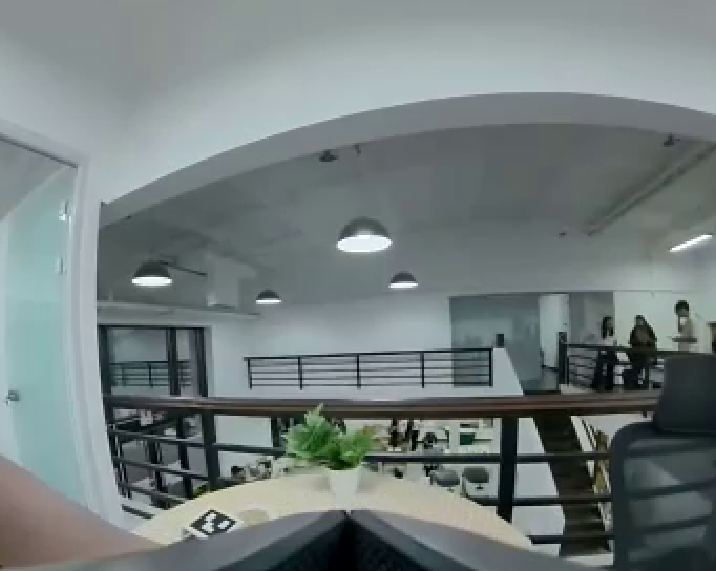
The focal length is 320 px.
(1) Under 2.4m from the camera, pixel 420,118? Return a boolean.
Solution: True
(2) Compute the depth of pixel 559,259 in camera coordinates.
Solution: About 5.95m.
(3) Judging by depth only, is pixel 471,252 nearer to the viewer than pixel 393,183? Return a boolean.
Solution: False
(4) Which of pixel 620,252 and pixel 204,418 is the camera farther from?
Solution: Pixel 620,252.
(5) Checking: how far is pixel 108,118 from my camera right now?
Solution: About 1.68m.
